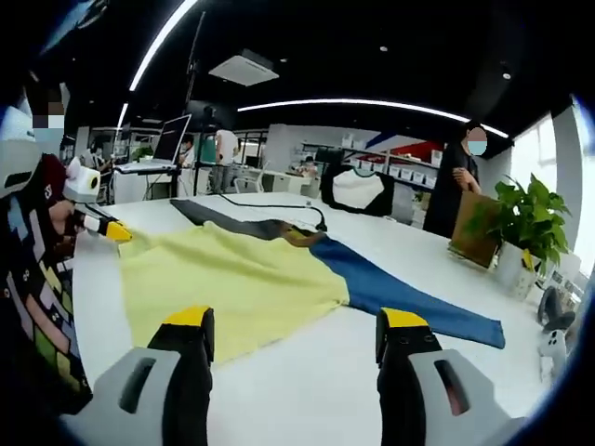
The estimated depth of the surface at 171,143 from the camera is 72.9 centimeters.
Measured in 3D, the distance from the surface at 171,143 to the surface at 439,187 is 176.2 centimeters.
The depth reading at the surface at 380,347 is 7.8 centimeters.
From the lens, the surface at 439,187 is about 120.9 centimeters away.
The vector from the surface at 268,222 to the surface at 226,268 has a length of 23.5 centimeters.
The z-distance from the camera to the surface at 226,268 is 27.4 centimeters.
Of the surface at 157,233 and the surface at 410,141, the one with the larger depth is the surface at 410,141.
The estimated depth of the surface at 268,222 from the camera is 49.6 centimeters.
